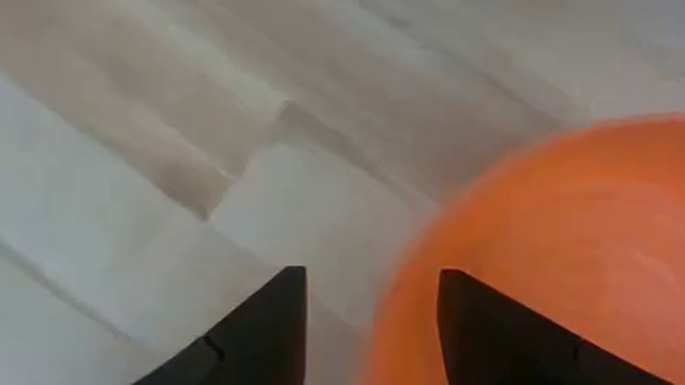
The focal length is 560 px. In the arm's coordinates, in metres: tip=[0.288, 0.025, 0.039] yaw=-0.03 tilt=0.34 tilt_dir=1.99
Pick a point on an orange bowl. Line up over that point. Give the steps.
Orange bowl: pixel (628, 294)
Spot straight below the gripper: (382, 250)
Error right in the picture ≈ 0.061 m
Error up in the picture ≈ -0.007 m
Picture right, in the arm's axes = (cos(yaw), sin(yaw)) = (cos(-0.03), sin(-0.03)) = (1.000, -0.030)
Picture up, in the arm's axes = (-sin(yaw), cos(yaw)) = (0.030, 1.000)
Move = error right × picture right + error up × picture up = 0.061 × (1.000, -0.030) + (-0.007) × (0.030, 1.000) = (0.061, -0.009) m
Goal = tip + move = (0.288, 0.025) + (0.061, -0.009) = (0.349, 0.016) m
Distance to move = √(0.061² + (-0.009)²) = 0.062 m
Already lined up (within 0.02 m)? 0.062 ≥ 0.02, so no
